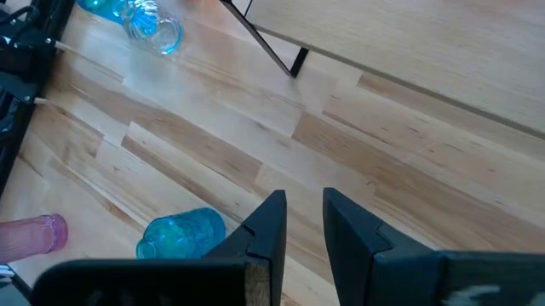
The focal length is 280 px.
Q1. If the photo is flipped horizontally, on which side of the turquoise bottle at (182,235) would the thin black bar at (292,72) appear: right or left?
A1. Left

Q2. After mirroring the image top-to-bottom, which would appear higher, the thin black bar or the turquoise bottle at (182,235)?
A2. The turquoise bottle

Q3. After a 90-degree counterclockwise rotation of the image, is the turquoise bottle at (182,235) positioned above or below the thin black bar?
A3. Below

